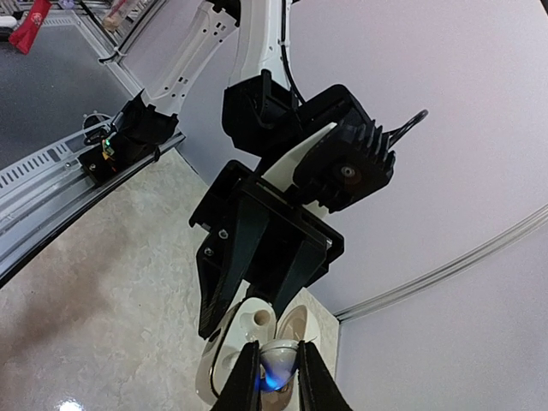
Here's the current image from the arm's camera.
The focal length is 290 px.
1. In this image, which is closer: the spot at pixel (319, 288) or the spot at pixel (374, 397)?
When the spot at pixel (319, 288) and the spot at pixel (374, 397) are compared by distance to the camera, the closer is the spot at pixel (374, 397).
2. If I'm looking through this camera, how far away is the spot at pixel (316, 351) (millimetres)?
The camera sees the spot at pixel (316, 351) at a depth of 83 millimetres.
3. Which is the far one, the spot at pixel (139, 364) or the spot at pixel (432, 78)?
Depth comparison of the spot at pixel (139, 364) and the spot at pixel (432, 78): the farther is the spot at pixel (432, 78).
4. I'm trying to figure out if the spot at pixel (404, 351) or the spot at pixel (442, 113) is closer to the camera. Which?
Between the spot at pixel (404, 351) and the spot at pixel (442, 113), the one closer to the camera is the spot at pixel (442, 113).
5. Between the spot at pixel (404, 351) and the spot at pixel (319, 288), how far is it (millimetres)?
The distance separating the spot at pixel (319, 288) and the spot at pixel (404, 351) is roughly 325 millimetres.
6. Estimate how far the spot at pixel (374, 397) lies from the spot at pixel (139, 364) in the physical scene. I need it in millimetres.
Going straight from the spot at pixel (139, 364) to the spot at pixel (374, 397) covers 553 millimetres.
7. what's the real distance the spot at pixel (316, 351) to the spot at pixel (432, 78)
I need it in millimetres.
The straight-line distance between the spot at pixel (316, 351) and the spot at pixel (432, 78) is 631 millimetres.
